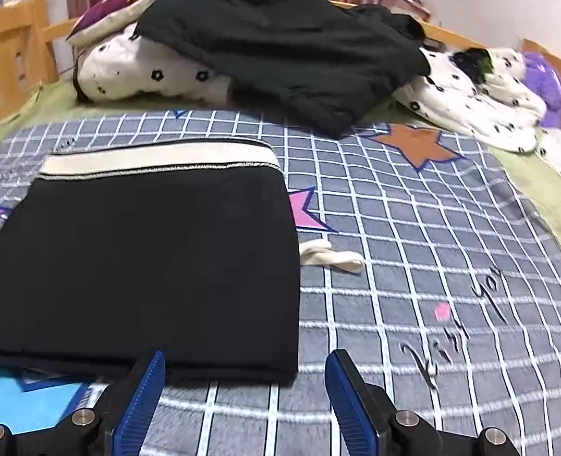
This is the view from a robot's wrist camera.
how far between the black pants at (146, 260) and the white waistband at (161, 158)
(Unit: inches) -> 5.4 in
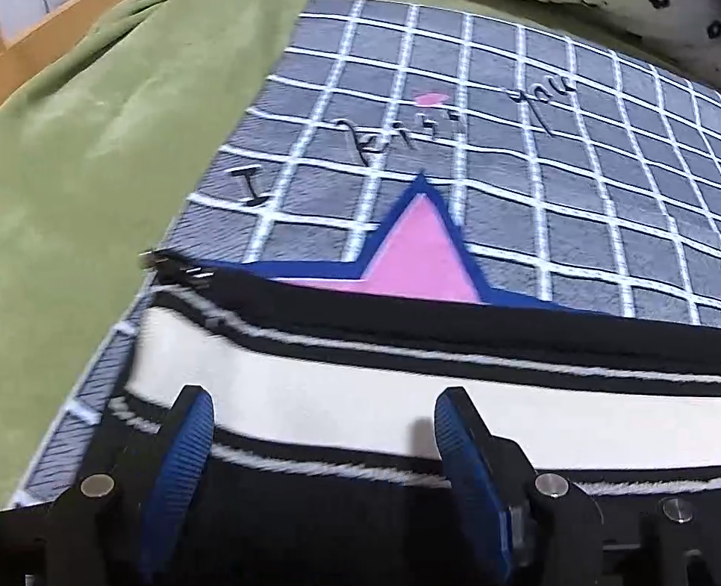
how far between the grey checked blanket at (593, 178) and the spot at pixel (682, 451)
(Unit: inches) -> 6.3 in
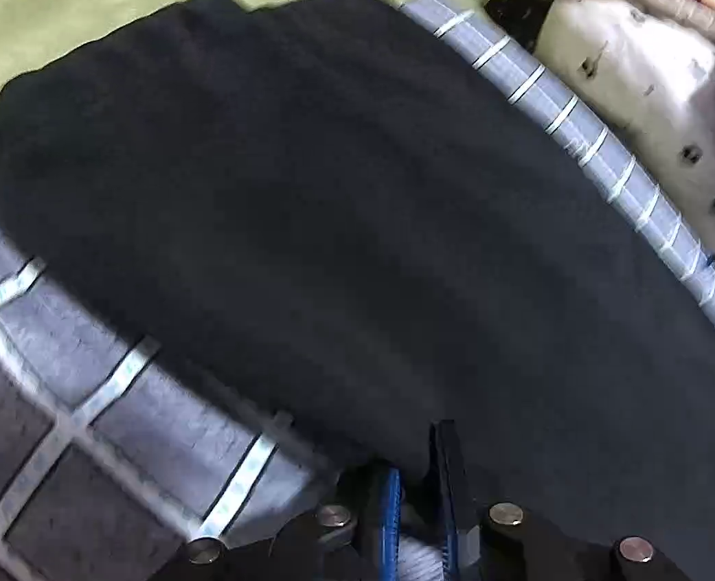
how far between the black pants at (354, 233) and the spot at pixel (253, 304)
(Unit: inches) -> 1.9 in
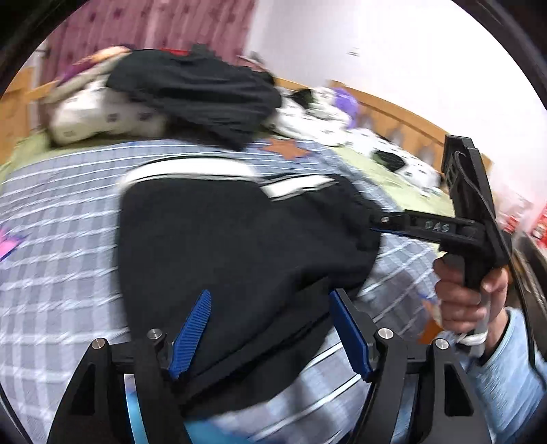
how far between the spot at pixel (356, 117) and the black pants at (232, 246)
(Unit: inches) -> 59.5 in
